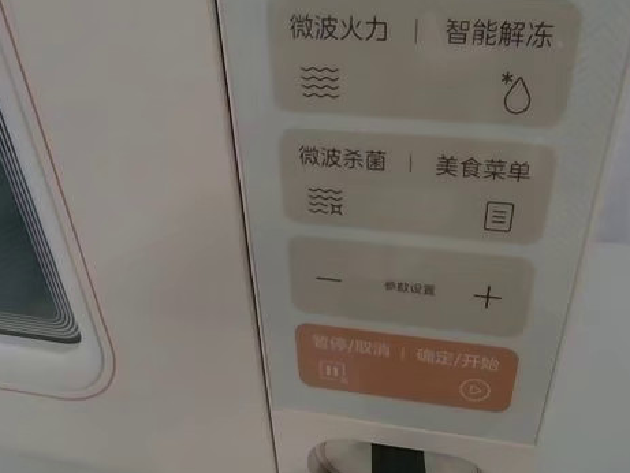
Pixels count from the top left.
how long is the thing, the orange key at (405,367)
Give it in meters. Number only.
0.058
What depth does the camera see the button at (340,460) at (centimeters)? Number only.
17.1
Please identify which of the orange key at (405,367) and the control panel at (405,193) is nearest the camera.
control panel
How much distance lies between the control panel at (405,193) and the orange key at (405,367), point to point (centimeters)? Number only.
5.0
